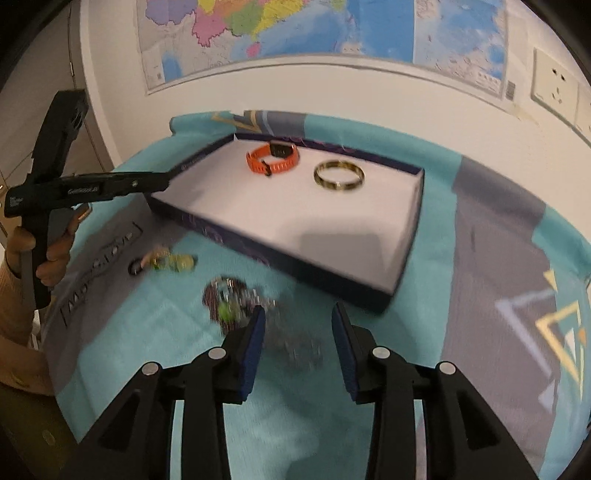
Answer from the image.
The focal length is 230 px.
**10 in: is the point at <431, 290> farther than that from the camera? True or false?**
False.

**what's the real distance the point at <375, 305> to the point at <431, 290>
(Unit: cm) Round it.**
Around 6 cm.

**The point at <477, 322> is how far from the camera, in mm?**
Around 134 mm.

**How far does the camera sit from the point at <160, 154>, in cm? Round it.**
Around 39 cm.

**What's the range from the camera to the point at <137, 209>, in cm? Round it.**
Around 26 cm.

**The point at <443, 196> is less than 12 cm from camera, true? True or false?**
False.

